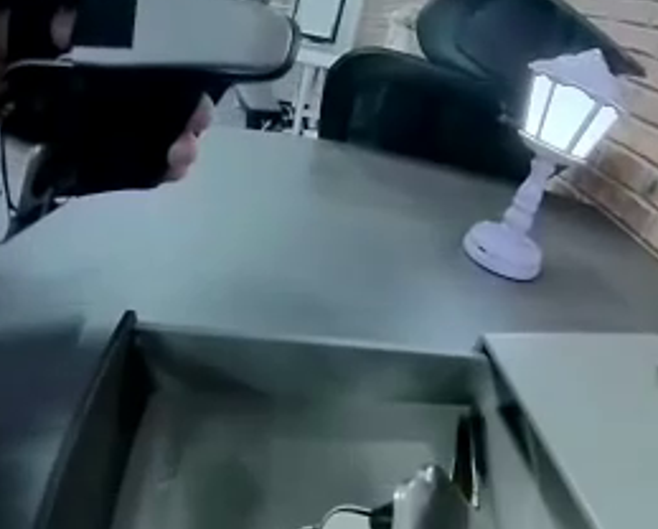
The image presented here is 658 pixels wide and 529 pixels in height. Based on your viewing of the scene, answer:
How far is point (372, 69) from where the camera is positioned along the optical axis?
1.600ft

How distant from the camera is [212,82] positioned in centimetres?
15.9

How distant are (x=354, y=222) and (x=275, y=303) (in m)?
0.134

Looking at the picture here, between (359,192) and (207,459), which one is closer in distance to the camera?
(207,459)

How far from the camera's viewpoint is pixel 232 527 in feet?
0.398

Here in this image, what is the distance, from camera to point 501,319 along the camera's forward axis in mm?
252

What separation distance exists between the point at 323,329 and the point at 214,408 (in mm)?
77

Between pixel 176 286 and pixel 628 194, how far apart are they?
0.698m

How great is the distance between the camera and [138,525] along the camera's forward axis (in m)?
0.118

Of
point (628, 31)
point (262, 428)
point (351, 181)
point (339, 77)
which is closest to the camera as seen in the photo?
point (262, 428)

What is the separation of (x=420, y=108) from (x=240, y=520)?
0.517 metres

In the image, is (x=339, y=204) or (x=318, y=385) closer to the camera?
(x=318, y=385)

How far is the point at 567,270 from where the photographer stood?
347mm

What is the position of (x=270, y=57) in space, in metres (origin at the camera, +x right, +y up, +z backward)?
(-0.024, 0.078, -0.149)

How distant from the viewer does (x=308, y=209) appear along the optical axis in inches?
13.75

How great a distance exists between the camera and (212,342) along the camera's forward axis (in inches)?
6.22

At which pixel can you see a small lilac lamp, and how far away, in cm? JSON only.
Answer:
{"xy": [506, 247], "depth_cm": 30.7}

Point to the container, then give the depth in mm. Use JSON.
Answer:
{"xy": [105, 461], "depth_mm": 123}

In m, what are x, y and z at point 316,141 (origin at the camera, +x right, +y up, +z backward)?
(-0.020, 0.165, -0.538)
